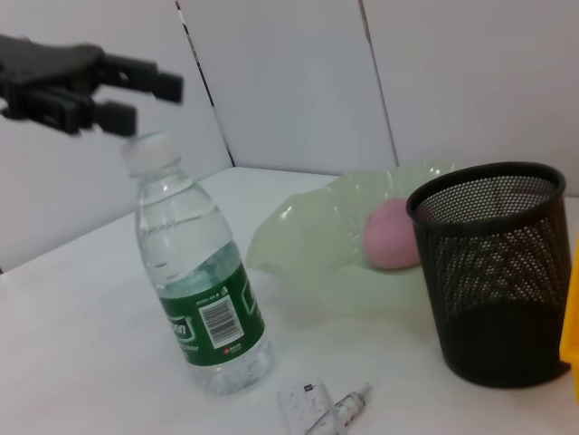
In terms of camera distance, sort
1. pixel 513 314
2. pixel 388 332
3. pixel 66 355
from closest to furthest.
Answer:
1. pixel 513 314
2. pixel 388 332
3. pixel 66 355

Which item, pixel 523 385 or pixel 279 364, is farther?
pixel 279 364

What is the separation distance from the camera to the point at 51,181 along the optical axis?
0.808m

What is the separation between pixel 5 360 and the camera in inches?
20.47

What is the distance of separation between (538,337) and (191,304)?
20.1cm

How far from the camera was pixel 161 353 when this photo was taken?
450 mm

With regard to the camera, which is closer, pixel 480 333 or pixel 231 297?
pixel 480 333

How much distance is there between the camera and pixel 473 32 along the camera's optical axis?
1.636 feet

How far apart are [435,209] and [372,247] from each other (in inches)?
4.88

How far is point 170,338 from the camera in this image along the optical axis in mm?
468

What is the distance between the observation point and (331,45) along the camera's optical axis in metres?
0.648

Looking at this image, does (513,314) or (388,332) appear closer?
(513,314)

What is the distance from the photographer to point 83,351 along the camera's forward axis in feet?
1.620

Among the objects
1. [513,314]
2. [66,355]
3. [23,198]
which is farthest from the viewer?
[23,198]

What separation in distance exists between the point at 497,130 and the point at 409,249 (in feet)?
0.563

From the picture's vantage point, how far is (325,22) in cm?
63.9

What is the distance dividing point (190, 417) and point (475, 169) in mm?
242

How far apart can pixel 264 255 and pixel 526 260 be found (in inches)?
8.89

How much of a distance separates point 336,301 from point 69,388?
0.738 ft

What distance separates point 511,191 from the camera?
1.079ft

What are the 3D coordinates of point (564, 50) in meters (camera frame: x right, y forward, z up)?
(0.215, 0.442, 0.135)

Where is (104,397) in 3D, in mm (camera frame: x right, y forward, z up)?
(-143, 415, -134)

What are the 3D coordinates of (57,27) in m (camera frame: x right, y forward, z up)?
(-0.336, 0.782, 0.270)
